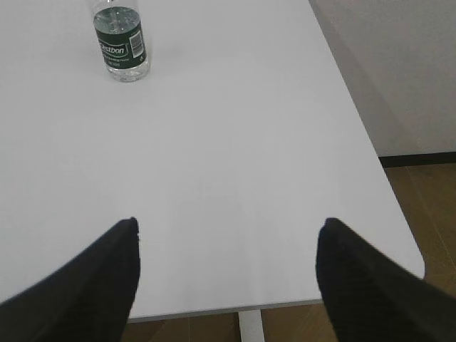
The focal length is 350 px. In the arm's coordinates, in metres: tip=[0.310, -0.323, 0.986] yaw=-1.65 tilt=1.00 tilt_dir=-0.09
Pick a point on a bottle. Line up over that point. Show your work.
Bottle: pixel (116, 19)
Going straight down, the gripper lands at: (217, 324)
Gap right in the picture ~ -0.120 m
Gap up in the picture ~ 0.321 m
Picture right, in the arm's axes = (cos(yaw), sin(yaw)) = (cos(-1.65), sin(-1.65)) = (-0.079, -0.997)
Picture up, in the arm's axes = (-sin(yaw), cos(yaw)) = (0.997, -0.079)
Move = gap right * picture right + gap up * picture up = -0.120 * (-0.079, -0.997) + 0.321 * (0.997, -0.079) = (0.330, 0.094) m
Target = tip + move = (0.310, -0.323) + (0.330, 0.094) = (0.640, -0.229) m
Length of the move = sqrt(0.330**2 + 0.094**2) = 0.343 m
Lined up to begin with (within 0.02 m)? 0.343 >= 0.02, so no
